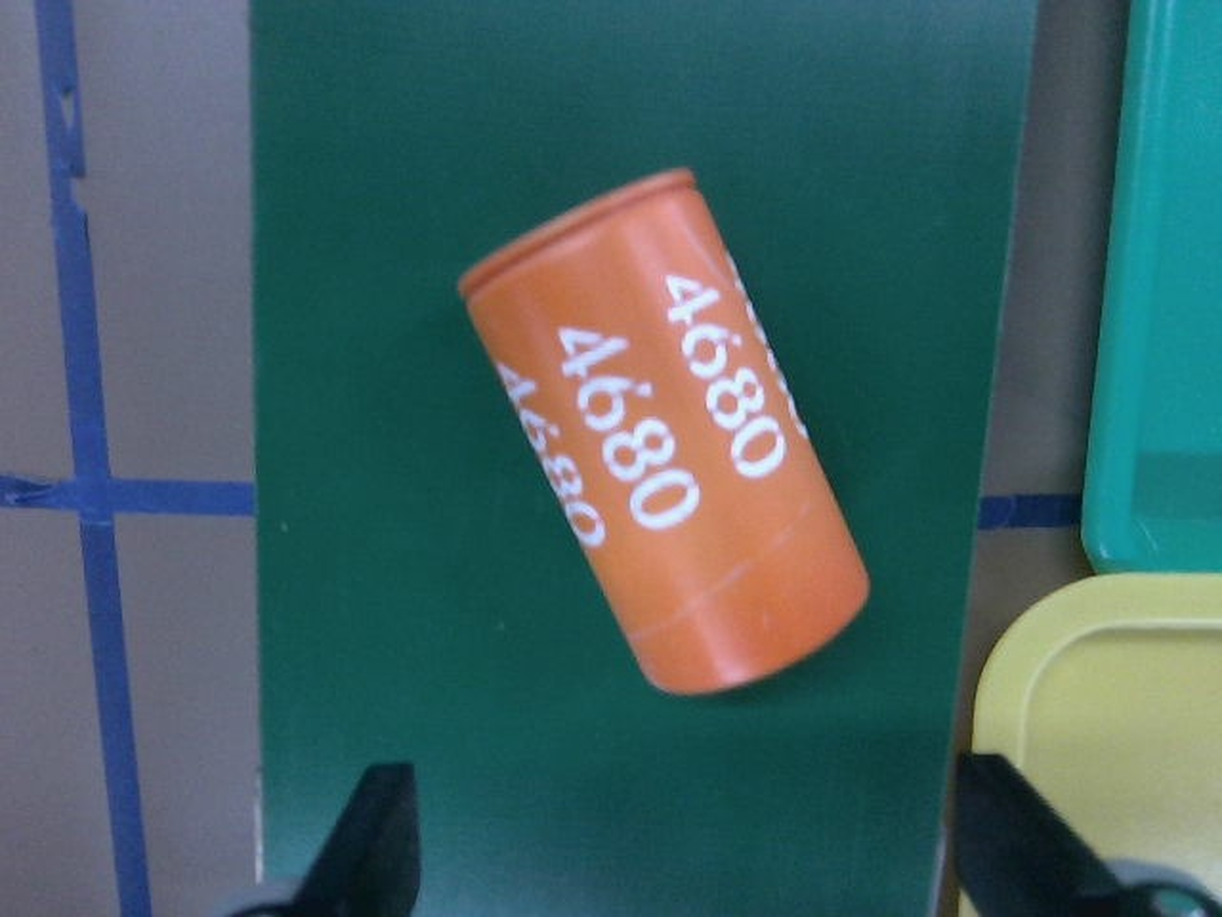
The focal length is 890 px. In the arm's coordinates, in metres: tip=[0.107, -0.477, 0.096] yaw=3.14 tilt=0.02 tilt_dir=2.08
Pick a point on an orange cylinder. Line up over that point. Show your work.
Orange cylinder: at (613, 316)
Spot straight below the gripper: (667, 704)
Offset right in the image: about -0.010 m
Offset up in the image: about 0.082 m
Image right, in the arm's axes = (cos(yaw), sin(yaw)) = (cos(3.14), sin(3.14)) = (-1.000, 0.002)
Image up, in the arm's axes = (-sin(yaw), cos(yaw)) = (-0.002, -1.000)
Move = offset right * image right + offset up * image up = -0.010 * (-1.000, 0.002) + 0.082 * (-0.002, -1.000) = (0.010, -0.082) m
Target = tip + move = (0.107, -0.477) + (0.010, -0.082) = (0.117, -0.559) m
Length of the move = sqrt(0.010^2 + (-0.082)^2) = 0.083 m
Lined up before moving (within 0.02 m)? 0.083 >= 0.02, so no
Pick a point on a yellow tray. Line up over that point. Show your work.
Yellow tray: at (1100, 688)
Spot straight below the gripper: (667, 704)
Offset right in the image: about 0.133 m
Offset up in the image: about -0.028 m
Image right, in the arm's axes = (cos(yaw), sin(yaw)) = (cos(3.14), sin(3.14)) = (-1.000, 0.002)
Image up, in the arm's axes = (-sin(yaw), cos(yaw)) = (-0.002, -1.000)
Move = offset right * image right + offset up * image up = 0.133 * (-1.000, 0.002) + (-0.028) * (-0.002, -1.000) = (-0.133, 0.028) m
Target = tip + move = (0.107, -0.477) + (-0.133, 0.028) = (-0.026, -0.449) m
Length of the move = sqrt((-0.133)^2 + 0.028^2) = 0.136 m
Lined up before moving (within 0.02 m)? 0.136 >= 0.02, so no
